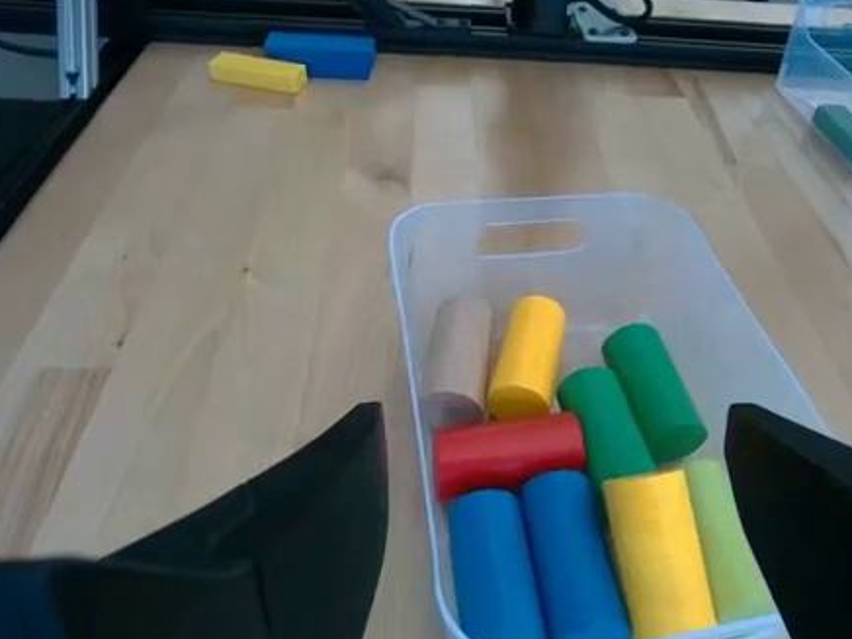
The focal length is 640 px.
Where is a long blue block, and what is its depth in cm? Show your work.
Location: (583, 602)
Opposite edges: (536, 569), (607, 554)
Size in pixels = sqrt((607 - 536)^2 + (569 - 554)^2) = 73 px
Real size ≈ 2.6 cm
Distance = focal length * real size / size in pixels = 640 * 2.6 / 73 = 22.8 cm
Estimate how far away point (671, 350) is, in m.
0.322
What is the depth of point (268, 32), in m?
0.551
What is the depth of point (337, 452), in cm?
8.6
